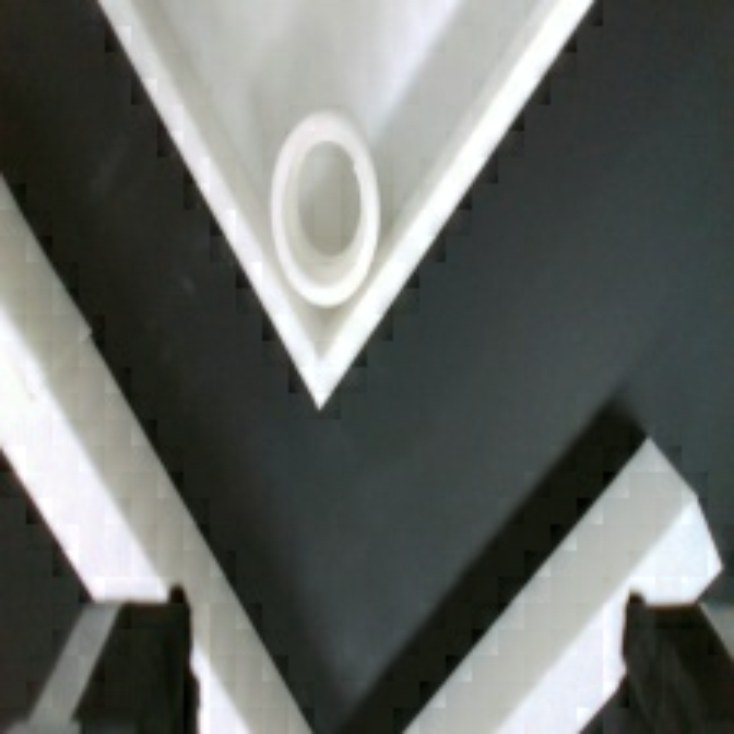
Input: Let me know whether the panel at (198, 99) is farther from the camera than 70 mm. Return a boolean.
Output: true
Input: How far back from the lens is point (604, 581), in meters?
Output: The distance between the lens and point (604, 581) is 0.185 m.
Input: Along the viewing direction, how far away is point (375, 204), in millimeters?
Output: The distance from the camera to point (375, 204) is 158 mm.
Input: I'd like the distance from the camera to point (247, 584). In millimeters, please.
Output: Seen from the camera, point (247, 584) lies at a depth of 206 mm.
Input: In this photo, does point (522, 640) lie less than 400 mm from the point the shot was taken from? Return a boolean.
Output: true
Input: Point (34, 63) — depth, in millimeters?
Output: The distance between the lens and point (34, 63) is 171 mm.
